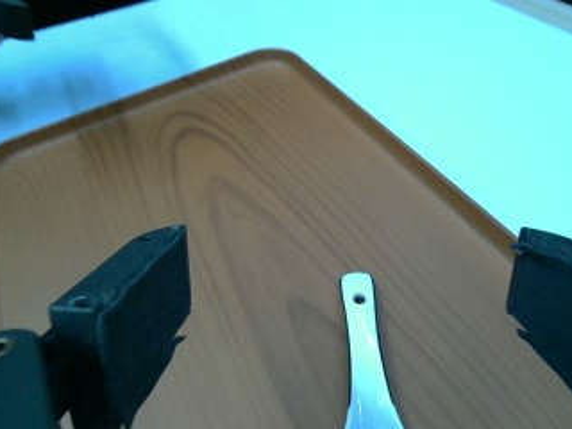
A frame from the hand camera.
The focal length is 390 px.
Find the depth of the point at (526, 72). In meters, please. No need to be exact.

0.32 m

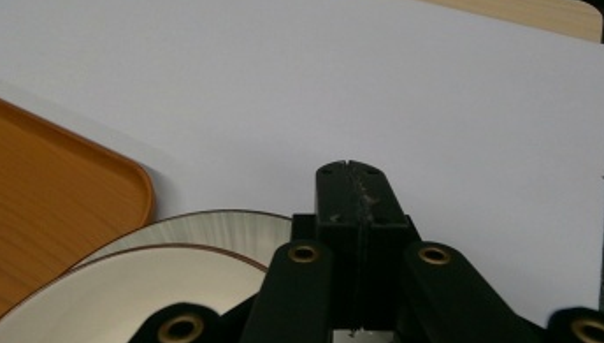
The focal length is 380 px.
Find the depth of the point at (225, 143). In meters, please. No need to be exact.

0.23 m

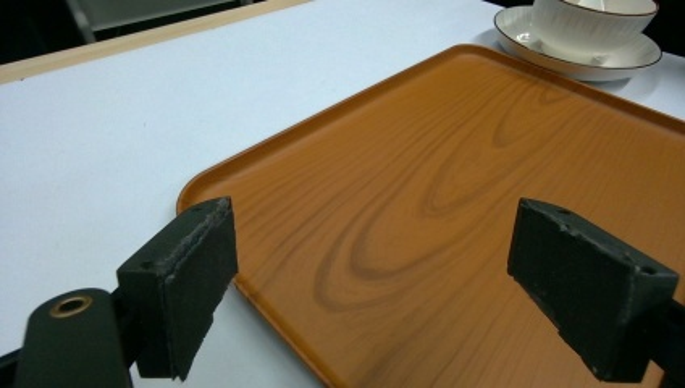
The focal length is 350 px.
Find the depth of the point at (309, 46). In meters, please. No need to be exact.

0.41 m

